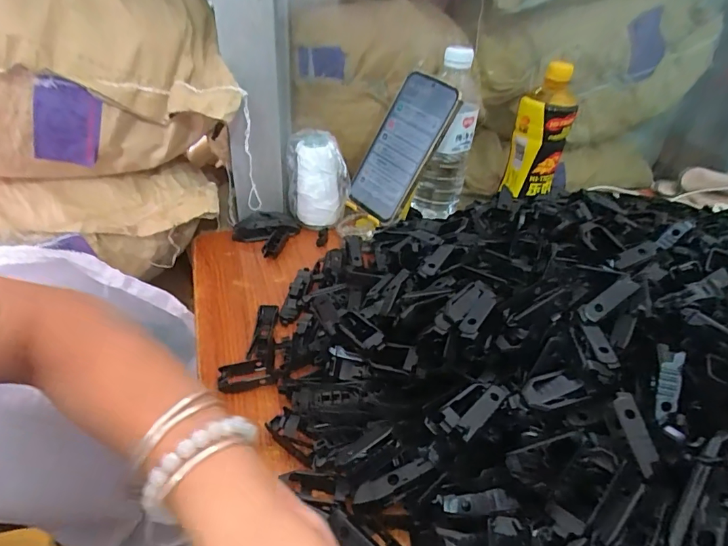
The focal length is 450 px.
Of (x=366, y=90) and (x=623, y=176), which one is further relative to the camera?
(x=623, y=176)

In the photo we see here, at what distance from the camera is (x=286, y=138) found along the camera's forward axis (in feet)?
1.788

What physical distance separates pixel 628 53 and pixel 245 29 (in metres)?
0.575

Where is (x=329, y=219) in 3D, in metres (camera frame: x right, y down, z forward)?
(-0.045, -0.069, 0.583)

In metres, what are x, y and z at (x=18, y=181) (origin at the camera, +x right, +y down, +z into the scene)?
(-0.390, -0.103, 0.513)

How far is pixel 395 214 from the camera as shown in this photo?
20.61 inches

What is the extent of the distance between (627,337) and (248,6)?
454 millimetres

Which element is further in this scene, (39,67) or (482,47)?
(482,47)

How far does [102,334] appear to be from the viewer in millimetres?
244

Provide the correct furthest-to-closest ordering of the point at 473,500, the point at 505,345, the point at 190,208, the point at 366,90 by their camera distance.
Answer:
the point at 366,90 > the point at 190,208 > the point at 505,345 > the point at 473,500

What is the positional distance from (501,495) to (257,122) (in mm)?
455

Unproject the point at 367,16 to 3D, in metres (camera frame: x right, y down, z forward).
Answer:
(0.005, -0.333, 0.589)

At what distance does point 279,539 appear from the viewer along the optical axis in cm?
17.6

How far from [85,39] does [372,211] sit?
33.0cm

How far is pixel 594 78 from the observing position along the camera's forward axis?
69.7 cm

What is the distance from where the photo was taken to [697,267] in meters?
0.340

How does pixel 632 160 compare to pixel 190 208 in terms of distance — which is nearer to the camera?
pixel 190 208

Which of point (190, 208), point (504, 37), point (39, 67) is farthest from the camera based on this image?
point (504, 37)

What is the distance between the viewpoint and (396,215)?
20.60 inches

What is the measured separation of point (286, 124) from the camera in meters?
0.537

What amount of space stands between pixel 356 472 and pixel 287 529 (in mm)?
135

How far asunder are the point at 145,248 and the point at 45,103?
0.610ft

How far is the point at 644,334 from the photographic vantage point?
0.285 metres
